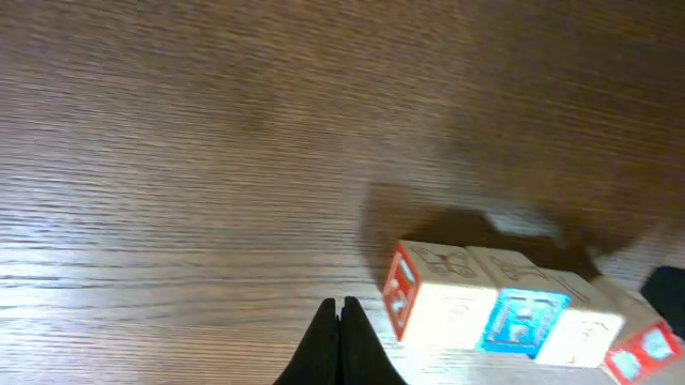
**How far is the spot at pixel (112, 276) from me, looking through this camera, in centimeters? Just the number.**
13.3

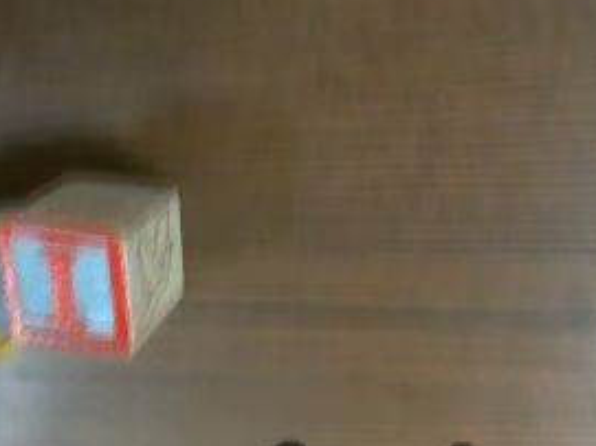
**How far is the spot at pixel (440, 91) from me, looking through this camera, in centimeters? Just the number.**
15.9

